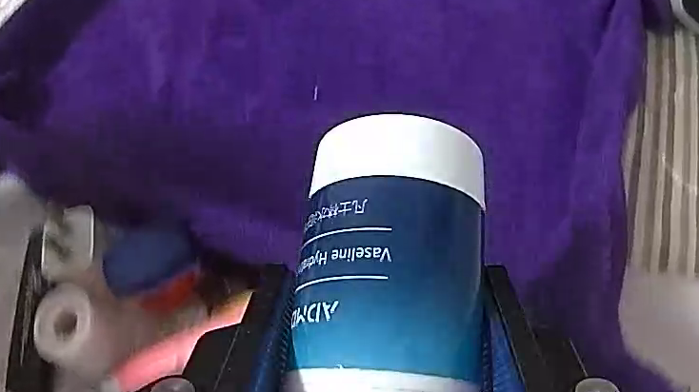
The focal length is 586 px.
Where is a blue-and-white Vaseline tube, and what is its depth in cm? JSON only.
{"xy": [388, 314], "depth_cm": 9.0}
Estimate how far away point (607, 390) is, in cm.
7.7
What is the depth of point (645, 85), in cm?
27.0
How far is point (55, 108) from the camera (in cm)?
28.9
